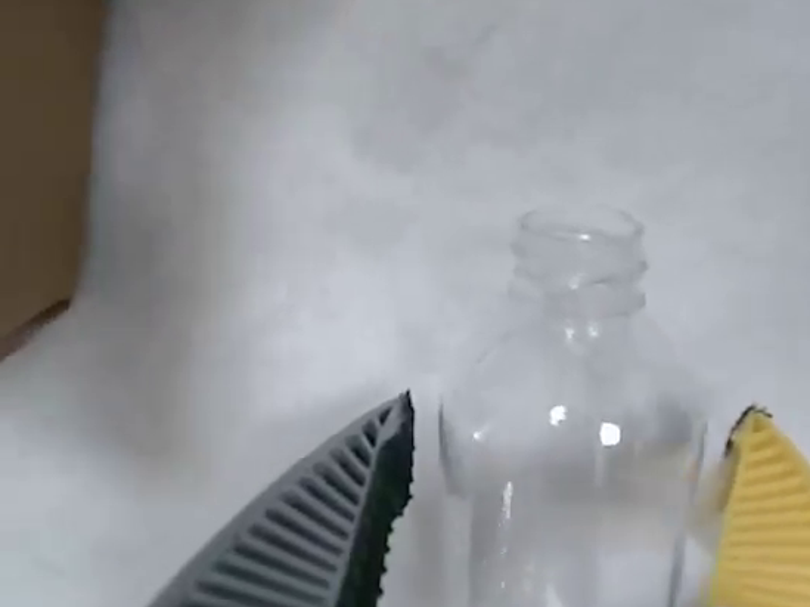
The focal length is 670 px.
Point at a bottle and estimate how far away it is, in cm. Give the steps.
Position in the image: (571, 423)
Endpoints: (441, 438), (703, 438)
Span in the image = 703 - 441 = 262 px
True span ≈ 5.0 cm
Depth = focal length · true span / span in the image = 670 · 5.0 / 262 = 12.8 cm
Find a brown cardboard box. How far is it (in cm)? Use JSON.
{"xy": [49, 2], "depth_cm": 8.5}
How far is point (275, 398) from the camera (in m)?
0.131
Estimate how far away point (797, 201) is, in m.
0.113
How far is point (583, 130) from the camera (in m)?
0.109
